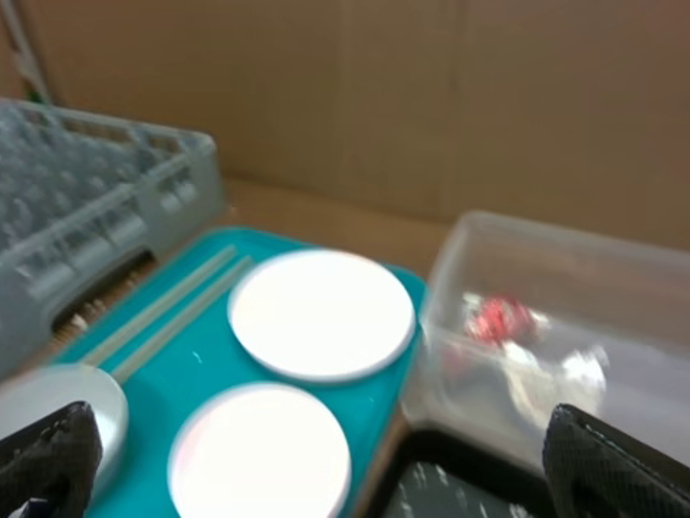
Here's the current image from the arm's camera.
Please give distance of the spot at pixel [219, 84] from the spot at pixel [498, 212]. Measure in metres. 0.45 metres
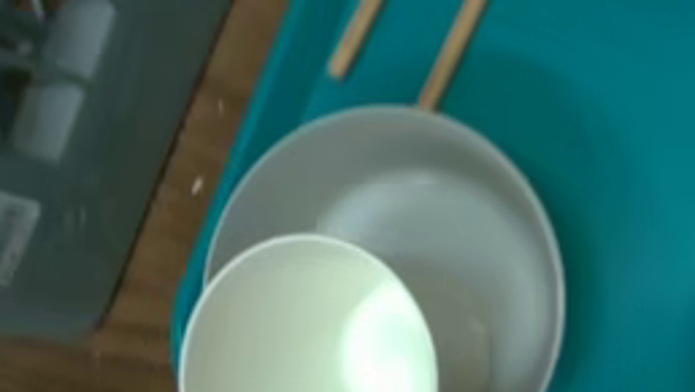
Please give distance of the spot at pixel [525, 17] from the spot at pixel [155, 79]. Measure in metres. 0.14 metres
